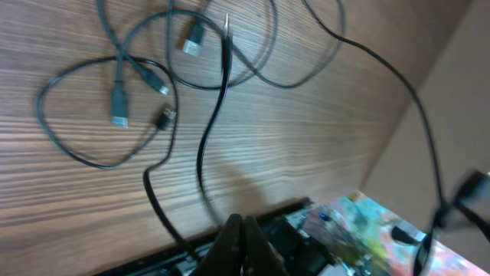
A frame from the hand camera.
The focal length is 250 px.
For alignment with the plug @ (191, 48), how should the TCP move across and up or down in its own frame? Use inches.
Move the gripper 2.2 inches left and 1.7 inches up.
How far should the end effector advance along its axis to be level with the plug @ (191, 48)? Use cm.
20.1 centimetres along the approach axis.
